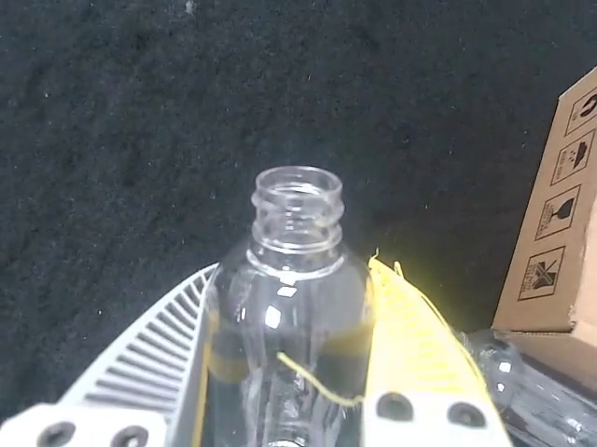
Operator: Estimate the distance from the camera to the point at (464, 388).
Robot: about 8.4 cm
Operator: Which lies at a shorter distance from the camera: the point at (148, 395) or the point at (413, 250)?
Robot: the point at (148, 395)
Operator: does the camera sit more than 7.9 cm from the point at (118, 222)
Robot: yes
